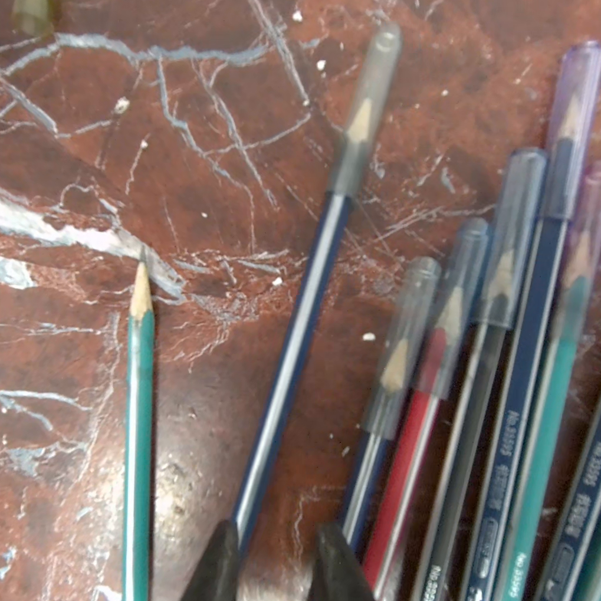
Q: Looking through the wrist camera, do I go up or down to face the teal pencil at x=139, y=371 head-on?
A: up
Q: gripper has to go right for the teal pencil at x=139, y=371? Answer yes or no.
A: no
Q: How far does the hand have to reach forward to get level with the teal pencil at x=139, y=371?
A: about 3.2 centimeters
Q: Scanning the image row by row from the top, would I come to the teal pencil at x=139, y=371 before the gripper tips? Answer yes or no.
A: yes
